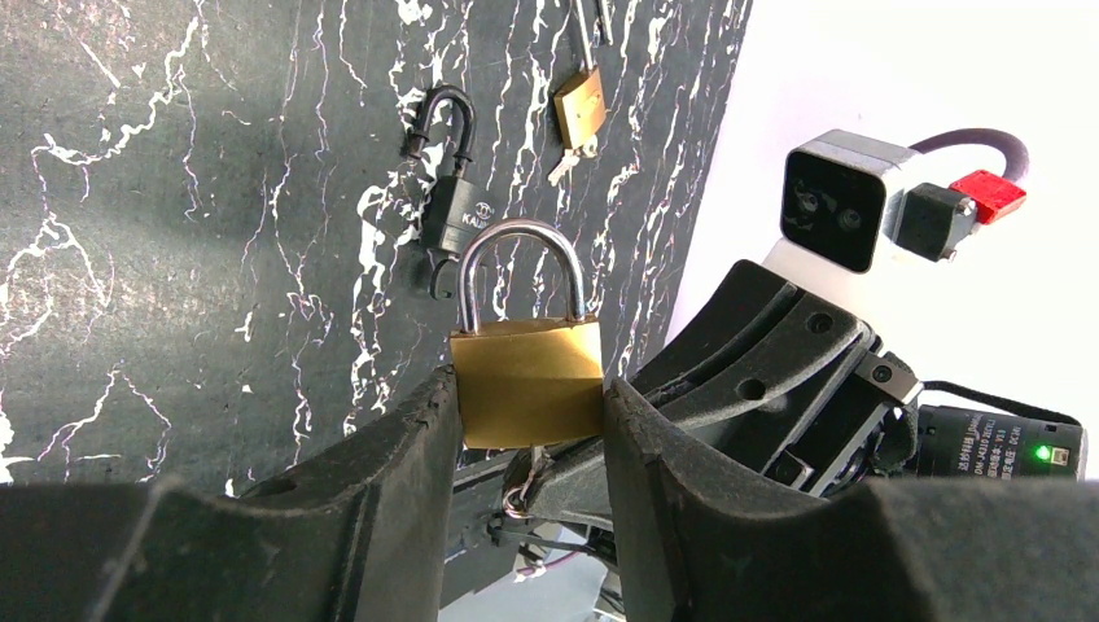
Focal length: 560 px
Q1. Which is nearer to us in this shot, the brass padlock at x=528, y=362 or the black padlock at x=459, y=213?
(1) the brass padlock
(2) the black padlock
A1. 1

